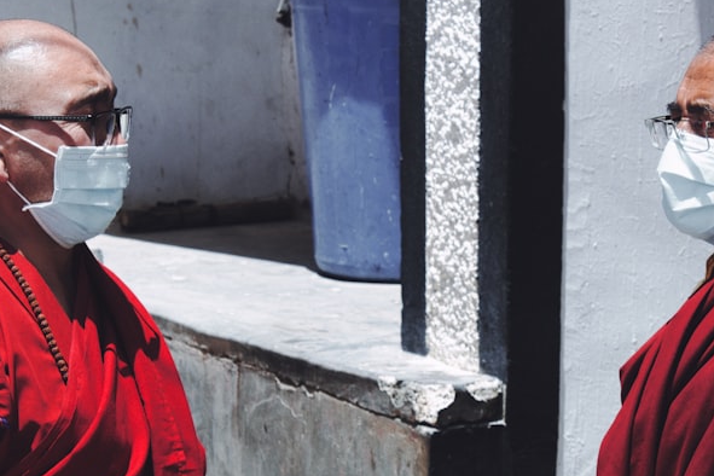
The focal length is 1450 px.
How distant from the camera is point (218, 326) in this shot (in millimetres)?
3702

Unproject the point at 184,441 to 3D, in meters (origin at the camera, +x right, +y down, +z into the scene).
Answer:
(-0.24, 0.28, 2.00)

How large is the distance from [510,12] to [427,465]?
3.04 ft

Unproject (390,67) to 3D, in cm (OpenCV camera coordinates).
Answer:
(10, -52, 442)

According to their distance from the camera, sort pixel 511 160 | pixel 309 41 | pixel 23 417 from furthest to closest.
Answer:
1. pixel 309 41
2. pixel 511 160
3. pixel 23 417

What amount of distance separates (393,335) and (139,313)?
57.6 inches

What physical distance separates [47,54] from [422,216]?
4.63ft

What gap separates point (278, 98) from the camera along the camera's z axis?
6.18m

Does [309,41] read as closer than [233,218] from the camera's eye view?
Yes

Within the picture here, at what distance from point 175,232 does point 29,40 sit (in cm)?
382

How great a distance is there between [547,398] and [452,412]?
23 centimetres

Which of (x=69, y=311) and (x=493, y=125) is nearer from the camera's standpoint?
(x=69, y=311)

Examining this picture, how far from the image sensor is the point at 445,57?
3.10 m

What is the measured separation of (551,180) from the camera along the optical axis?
296 centimetres

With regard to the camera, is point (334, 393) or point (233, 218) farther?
point (233, 218)

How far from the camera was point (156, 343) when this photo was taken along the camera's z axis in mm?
2093

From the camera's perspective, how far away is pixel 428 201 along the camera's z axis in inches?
126

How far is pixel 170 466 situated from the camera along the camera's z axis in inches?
77.5

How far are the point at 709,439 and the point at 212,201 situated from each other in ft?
14.4

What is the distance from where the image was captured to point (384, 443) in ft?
9.97

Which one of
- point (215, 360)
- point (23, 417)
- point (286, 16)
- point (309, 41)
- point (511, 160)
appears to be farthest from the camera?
point (286, 16)

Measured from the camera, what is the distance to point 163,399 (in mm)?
2013

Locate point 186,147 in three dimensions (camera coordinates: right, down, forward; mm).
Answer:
(-691, -365, 5942)
